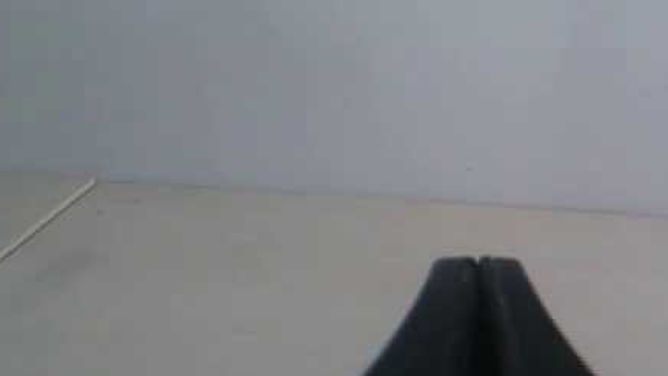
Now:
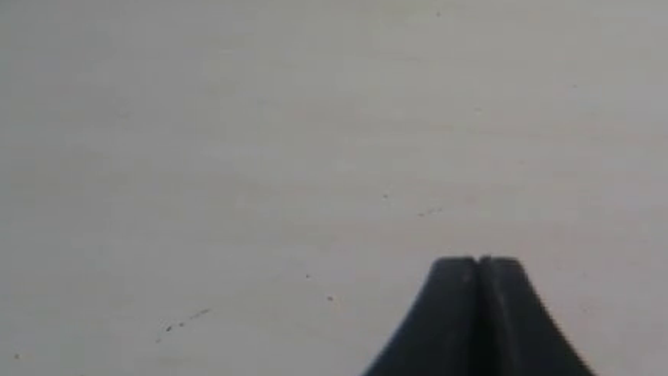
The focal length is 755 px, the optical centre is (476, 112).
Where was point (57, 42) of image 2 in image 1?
[97, 332]
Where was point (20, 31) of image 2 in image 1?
[63, 322]
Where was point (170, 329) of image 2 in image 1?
out of view
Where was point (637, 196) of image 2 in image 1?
out of view
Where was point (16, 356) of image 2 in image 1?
out of view
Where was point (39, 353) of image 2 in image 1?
out of view
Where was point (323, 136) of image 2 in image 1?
out of view
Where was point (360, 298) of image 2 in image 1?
out of view
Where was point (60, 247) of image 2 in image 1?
out of view
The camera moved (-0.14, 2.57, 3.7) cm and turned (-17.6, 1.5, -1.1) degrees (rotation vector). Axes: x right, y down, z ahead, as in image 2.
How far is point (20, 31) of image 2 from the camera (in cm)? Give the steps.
Same point in image 1: (63, 322)
Lens distortion: too large to triangulate
Depth by eye: about 49.2 cm
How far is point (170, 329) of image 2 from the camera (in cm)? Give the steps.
Same point in image 1: out of view, so can't triangulate
Depth by eye: about 31.7 cm
